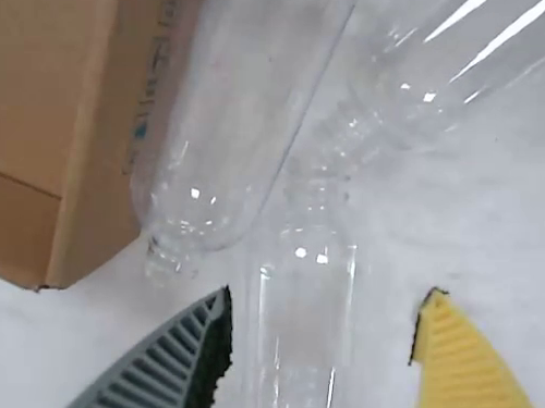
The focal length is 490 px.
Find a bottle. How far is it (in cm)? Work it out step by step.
Position in the image: (271, 23)
Edges: (178, 92), (294, 138)
Apparent span = sqrt((294 - 178)**2 + (138 - 92)**2) = 125 px
True span ~ 4.5 cm
Depth = focal length * true span / apparent span = 490 * 4.5 / 125 = 17.6 cm
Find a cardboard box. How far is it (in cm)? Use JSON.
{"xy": [44, 58], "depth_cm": 19.1}
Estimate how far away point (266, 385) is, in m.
0.20
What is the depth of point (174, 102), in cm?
17.9
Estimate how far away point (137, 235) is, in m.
0.20
